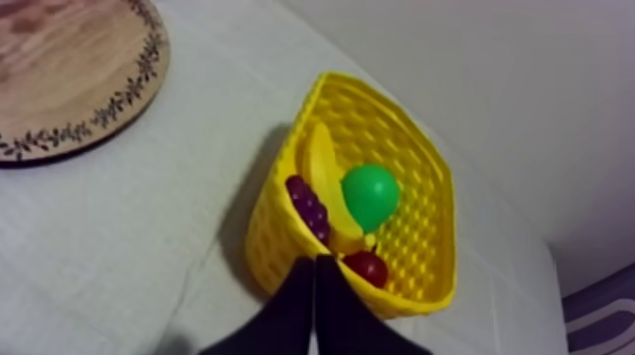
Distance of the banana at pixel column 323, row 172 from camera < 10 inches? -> no
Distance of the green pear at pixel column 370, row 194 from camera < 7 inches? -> no
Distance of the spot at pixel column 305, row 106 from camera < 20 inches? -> yes
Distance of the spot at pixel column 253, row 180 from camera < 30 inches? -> yes
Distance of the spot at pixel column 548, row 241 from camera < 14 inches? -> no
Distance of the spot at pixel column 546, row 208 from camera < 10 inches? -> no
